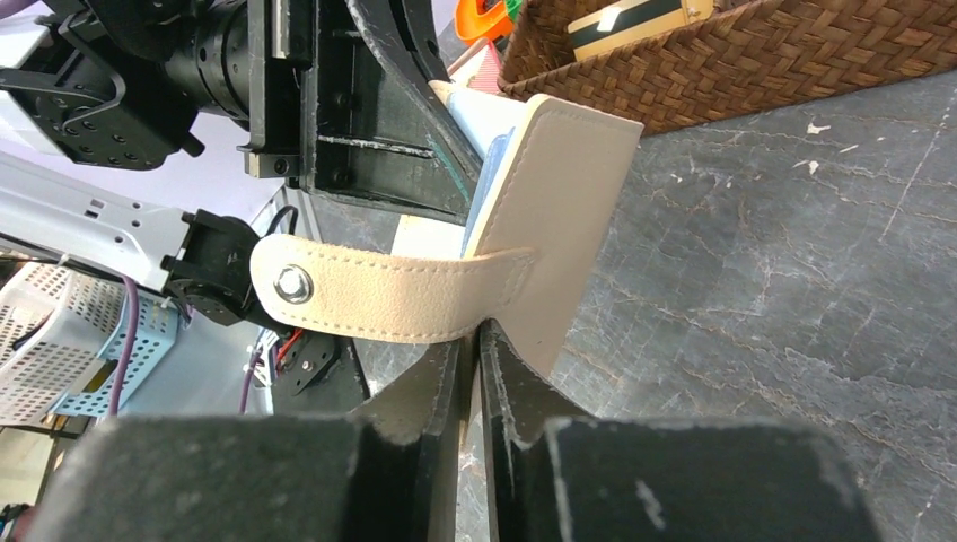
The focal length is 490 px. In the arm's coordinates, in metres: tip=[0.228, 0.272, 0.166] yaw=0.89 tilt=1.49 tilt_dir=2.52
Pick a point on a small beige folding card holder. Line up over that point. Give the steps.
Small beige folding card holder: pixel (389, 298)
Spot straight below the gripper: (655, 437)
Offset right in the picture ≈ 0.010 m (measured parallel to the ground, though from here the point appears left of the landing spot)
Offset up in the picture ≈ -0.012 m (measured parallel to the ground, though from here the point appears above the landing spot)
Picture right, in the arm's axes = (cos(yaw), sin(yaw)) = (cos(0.89), sin(0.89)) = (0.629, 0.777)
Picture up, in the arm's axes = (-sin(yaw), cos(yaw)) = (-0.777, 0.629)
Move = offset right × picture right + offset up × picture up = 0.010 × (0.629, 0.777) + (-0.012) × (-0.777, 0.629) = (0.016, 0.000) m
Target = tip + move = (0.228, 0.272) + (0.016, 0.000) = (0.244, 0.272) m
Distance to move = √(0.016² + 0.000²) = 0.016 m
Lined up already (within 0.02 m)? 0.016 < 0.02, so yes
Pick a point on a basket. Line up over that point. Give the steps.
Basket: pixel (779, 53)
Spot straight below the gripper: (655, 437)
Offset right in the picture ≈ 0.119 m
Offset up in the picture ≈ 0.169 m
Picture right, in the arm's axes = (cos(yaw), sin(yaw)) = (cos(0.89), sin(0.89)) = (0.629, 0.777)
Picture up, in the arm's axes = (-sin(yaw), cos(yaw)) = (-0.777, 0.629)
Move = offset right × picture right + offset up × picture up = 0.119 × (0.629, 0.777) + 0.169 × (-0.777, 0.629) = (-0.056, 0.199) m
Target = tip + move = (0.228, 0.272) + (-0.056, 0.199) = (0.172, 0.471) m
Distance to move = √((-0.056)² + 0.199²) = 0.207 m
Lined up already (within 0.02 m)? 0.207 ≥ 0.02, so no
